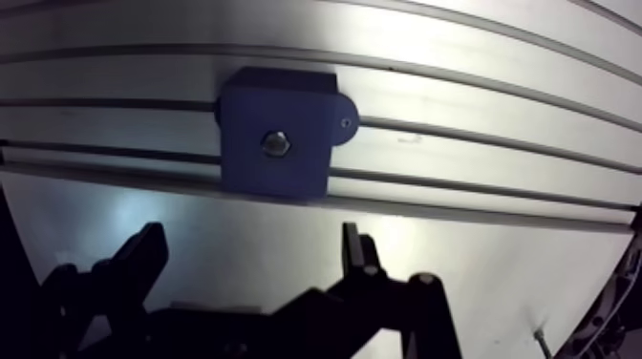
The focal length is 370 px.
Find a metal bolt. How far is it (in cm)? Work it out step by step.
Pixel: (275, 143)
Edges: (262, 144), (290, 144)
Apparent size = 290 - 262 = 28 px
Actual size ≈ 1.8 cm
Depth = focal length × actual size / apparent size = 370 × 1.8 / 28 = 23.8 cm
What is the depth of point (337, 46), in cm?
26.8
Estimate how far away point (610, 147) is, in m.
0.294
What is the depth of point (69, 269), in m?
0.118
